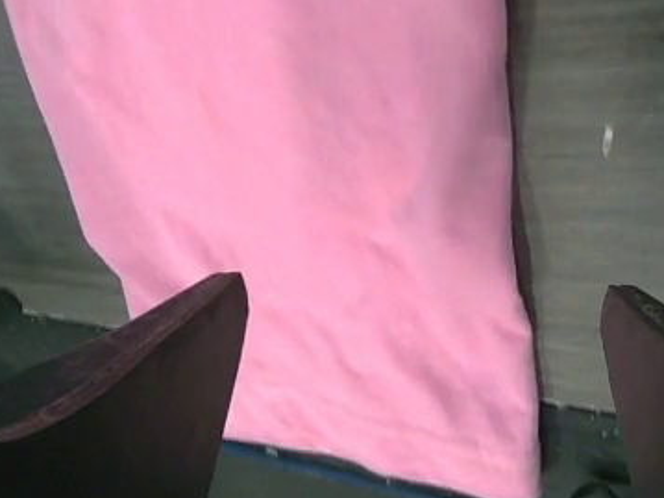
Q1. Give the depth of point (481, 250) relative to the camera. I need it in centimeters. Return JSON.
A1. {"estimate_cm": 22.3}

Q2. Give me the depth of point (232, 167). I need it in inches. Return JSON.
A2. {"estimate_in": 10.8}

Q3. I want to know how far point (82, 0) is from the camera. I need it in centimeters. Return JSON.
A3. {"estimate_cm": 27.4}

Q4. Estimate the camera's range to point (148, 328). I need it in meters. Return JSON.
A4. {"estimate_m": 0.113}

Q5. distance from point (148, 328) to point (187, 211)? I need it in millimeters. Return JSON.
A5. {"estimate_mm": 192}

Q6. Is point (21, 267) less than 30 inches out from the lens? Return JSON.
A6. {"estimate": true}

